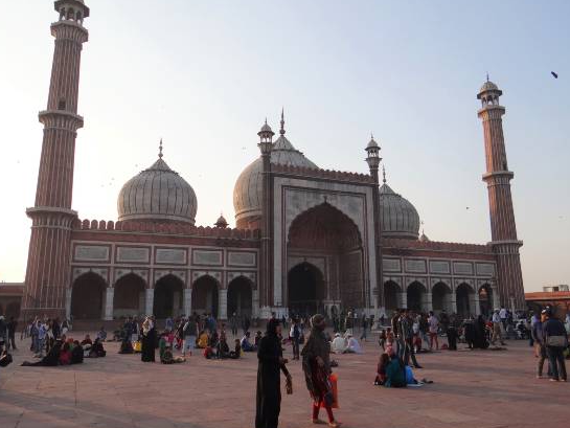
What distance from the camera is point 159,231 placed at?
24.5 metres

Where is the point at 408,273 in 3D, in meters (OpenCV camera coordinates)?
(7.33, 3.54, 29.77)

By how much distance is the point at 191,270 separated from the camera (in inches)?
974

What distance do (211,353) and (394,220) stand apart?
2645cm

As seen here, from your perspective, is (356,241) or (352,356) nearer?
(352,356)

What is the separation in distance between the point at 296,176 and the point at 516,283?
1617cm

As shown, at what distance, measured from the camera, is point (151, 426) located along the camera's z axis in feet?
15.5

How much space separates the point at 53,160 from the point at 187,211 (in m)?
9.06

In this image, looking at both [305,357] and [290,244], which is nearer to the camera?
[305,357]

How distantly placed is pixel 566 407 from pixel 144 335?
8.37 meters

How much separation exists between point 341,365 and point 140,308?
17.1 meters

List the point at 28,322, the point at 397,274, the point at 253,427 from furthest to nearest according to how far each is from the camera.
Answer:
the point at 397,274 → the point at 28,322 → the point at 253,427

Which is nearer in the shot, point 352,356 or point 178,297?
point 352,356

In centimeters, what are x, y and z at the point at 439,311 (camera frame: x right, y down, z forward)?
(1011, 635, 3276)

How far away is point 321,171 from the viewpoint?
2766 cm

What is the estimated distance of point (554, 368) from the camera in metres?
7.36

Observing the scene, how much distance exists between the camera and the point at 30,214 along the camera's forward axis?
22.2 m

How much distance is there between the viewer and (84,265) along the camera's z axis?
22.7m

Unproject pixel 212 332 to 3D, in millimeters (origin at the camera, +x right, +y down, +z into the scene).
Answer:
(-1950, 3193, 13589)

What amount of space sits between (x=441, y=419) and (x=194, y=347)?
10006mm

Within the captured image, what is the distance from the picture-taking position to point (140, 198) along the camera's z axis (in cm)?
2955

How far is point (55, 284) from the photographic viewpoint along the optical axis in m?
21.5

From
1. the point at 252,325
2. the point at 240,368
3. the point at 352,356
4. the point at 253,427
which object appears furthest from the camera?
the point at 252,325
